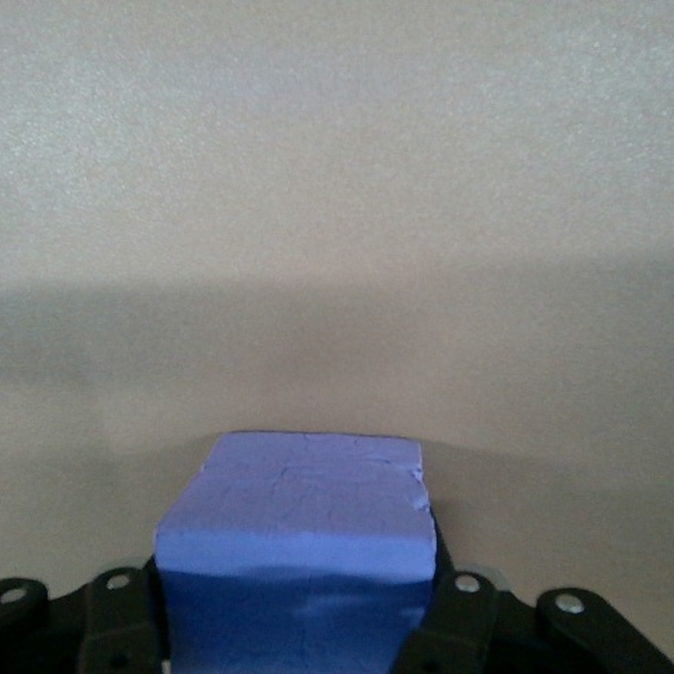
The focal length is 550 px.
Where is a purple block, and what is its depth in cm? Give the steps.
Position in the image: (295, 546)
Edges: (156, 553), (434, 553)
Size in the image = 434 - 156 = 278 px
Actual size ≈ 5.8 cm
Depth = focal length · actual size / size in the image = 550 · 5.8 / 278 = 11.5 cm
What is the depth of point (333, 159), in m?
0.148
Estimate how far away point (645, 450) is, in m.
0.160
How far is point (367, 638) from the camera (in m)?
0.116
